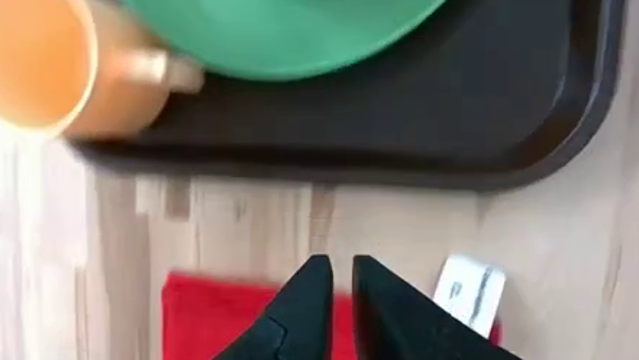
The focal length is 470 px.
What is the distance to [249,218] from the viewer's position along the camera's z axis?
12.42 inches

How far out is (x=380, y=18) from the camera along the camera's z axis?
0.261 metres

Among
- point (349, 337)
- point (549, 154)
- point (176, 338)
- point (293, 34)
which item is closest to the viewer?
point (549, 154)

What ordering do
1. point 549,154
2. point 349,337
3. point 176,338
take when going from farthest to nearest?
point 176,338 → point 349,337 → point 549,154

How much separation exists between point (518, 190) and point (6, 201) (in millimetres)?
374

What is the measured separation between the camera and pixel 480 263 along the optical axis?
28.1 cm

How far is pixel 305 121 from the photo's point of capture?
0.294m

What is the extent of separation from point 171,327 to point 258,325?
0.960ft

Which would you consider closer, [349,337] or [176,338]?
[349,337]

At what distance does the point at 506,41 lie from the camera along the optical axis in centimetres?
26.4

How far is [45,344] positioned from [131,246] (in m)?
0.124

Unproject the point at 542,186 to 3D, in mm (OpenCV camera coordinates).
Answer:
(127, 4, 271)

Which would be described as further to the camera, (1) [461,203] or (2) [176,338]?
(2) [176,338]

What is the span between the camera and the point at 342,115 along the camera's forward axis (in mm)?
289

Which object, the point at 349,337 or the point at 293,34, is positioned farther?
the point at 349,337

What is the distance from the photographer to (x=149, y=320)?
13.51 inches

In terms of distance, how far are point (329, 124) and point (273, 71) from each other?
0.160 feet

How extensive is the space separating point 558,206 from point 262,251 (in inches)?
7.23

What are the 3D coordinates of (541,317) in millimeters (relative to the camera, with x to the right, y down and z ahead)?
(132, 82, 280)

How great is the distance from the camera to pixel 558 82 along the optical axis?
0.851 feet

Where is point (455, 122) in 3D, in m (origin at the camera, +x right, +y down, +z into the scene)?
(0.078, -0.033, 0.275)

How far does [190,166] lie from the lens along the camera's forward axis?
0.301 metres

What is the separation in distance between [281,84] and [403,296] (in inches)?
9.11
